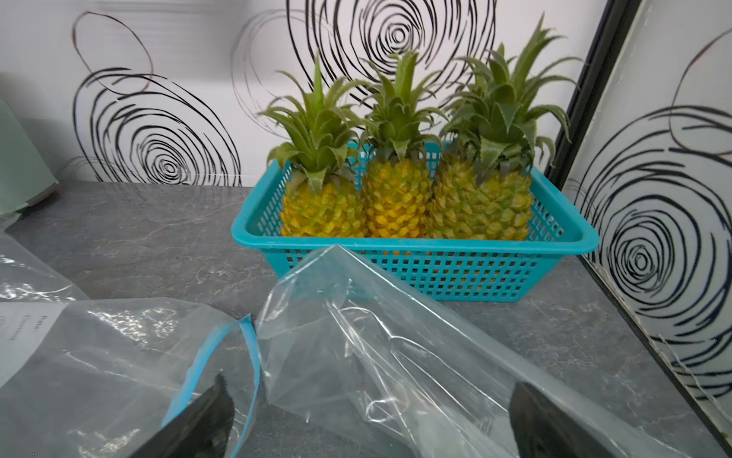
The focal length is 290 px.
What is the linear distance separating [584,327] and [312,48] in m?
0.53

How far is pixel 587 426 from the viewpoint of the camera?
20.9 cm

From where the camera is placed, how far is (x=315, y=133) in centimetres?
26.8

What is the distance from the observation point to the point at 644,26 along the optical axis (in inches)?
15.04

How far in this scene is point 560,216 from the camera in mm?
307

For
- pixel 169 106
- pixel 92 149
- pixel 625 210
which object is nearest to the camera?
pixel 625 210

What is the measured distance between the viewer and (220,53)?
0.49 m

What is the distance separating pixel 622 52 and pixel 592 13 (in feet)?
0.23

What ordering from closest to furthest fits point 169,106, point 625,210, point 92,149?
point 625,210 → point 169,106 → point 92,149

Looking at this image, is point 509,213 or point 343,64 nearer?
point 509,213

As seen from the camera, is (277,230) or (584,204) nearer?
(277,230)

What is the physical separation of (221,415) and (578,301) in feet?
1.30

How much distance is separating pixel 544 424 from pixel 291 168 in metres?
0.25

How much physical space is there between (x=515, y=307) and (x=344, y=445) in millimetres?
234

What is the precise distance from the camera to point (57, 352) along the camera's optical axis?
0.23m

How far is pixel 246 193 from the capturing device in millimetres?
555

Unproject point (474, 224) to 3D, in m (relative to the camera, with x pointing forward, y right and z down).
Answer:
(0.281, 0.106, -0.004)

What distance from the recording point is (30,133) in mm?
582

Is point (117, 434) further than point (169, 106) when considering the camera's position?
No

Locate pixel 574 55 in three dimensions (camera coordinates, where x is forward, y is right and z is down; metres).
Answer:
(0.450, 0.329, -0.254)

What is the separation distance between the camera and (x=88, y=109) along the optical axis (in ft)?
1.81

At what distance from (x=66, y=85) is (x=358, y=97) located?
525 millimetres

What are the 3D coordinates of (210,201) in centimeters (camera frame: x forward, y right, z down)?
(52.8, -28.0, -4.5)
